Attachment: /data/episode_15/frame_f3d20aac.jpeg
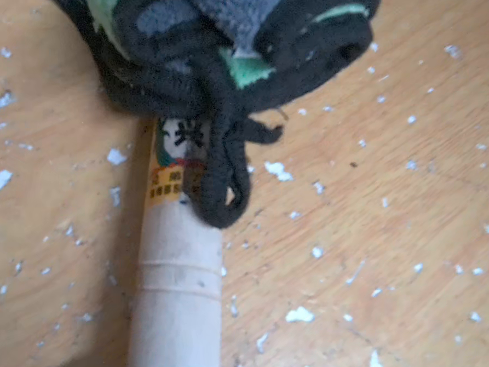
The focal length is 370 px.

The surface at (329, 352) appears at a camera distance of 5.2 inches.
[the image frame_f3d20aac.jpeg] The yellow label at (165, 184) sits 4.1 inches from the camera.
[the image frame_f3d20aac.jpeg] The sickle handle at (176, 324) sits 3.5 inches from the camera.
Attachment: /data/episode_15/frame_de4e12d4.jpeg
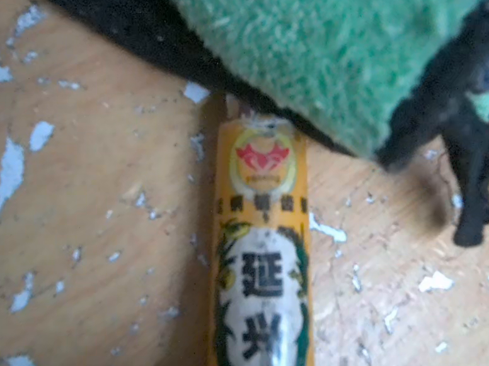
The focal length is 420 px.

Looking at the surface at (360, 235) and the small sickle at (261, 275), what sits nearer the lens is the small sickle at (261, 275).
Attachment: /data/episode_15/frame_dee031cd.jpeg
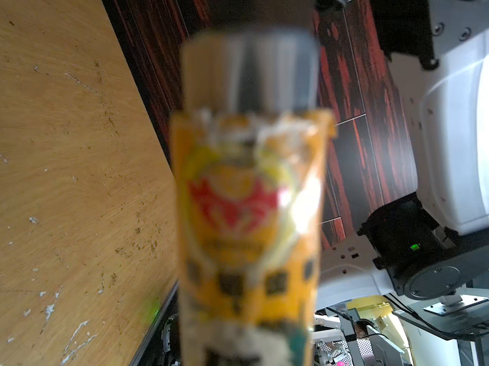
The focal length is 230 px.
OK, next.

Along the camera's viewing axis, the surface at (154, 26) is 21.1 inches out.
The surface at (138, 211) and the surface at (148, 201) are 1.6 inches apart.
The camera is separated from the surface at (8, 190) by 8.8 inches.
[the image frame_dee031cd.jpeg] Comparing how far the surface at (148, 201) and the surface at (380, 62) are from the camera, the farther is the surface at (380, 62).
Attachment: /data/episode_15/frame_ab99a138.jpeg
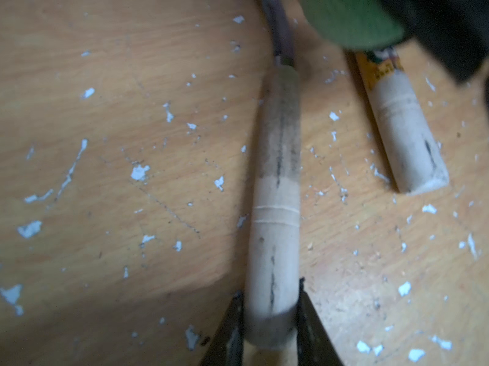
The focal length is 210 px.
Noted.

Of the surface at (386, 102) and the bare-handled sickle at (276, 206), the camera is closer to the bare-handled sickle at (276, 206).
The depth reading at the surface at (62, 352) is 3.6 inches.
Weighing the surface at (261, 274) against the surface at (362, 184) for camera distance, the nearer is the surface at (261, 274).
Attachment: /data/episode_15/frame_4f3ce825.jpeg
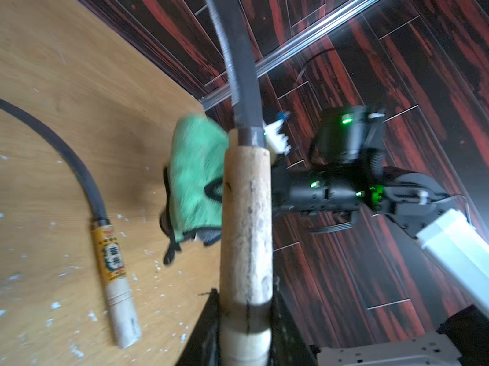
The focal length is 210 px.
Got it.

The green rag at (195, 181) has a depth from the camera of 9.7 inches.
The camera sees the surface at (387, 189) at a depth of 9.3 inches.
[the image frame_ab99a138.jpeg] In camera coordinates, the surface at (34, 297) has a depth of 3.8 inches.
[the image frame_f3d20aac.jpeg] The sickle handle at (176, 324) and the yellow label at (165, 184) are 1.4 inches apart.
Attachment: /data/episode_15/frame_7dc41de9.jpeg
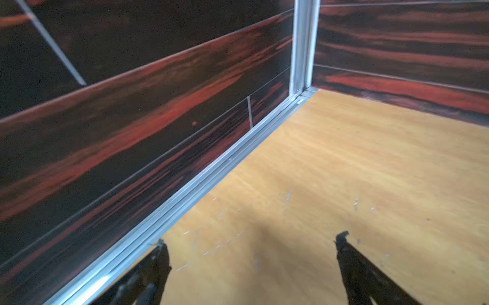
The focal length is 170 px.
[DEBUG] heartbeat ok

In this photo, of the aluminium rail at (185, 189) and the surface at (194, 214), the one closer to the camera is the surface at (194, 214).
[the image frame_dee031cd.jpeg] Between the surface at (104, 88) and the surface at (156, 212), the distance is 9.2 inches.
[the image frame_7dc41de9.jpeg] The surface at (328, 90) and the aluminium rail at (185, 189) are 15.9 inches apart.
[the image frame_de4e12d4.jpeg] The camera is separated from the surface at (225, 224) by 3.5 inches.
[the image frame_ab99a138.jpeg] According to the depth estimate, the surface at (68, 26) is 5.2 inches from the camera.
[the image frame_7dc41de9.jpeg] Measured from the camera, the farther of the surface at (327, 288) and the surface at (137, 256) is the surface at (137, 256).
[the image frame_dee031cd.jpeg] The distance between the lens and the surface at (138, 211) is 16.0 inches.
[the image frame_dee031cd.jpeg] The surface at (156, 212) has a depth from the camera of 18.1 inches.
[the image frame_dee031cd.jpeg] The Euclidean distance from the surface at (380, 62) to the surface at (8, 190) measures 26.2 inches.
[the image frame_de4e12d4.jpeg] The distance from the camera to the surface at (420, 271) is 4.6 inches.
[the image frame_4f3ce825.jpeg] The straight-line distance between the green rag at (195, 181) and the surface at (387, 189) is 8.7 inches.
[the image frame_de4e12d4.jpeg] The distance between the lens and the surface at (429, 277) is 4.6 inches.
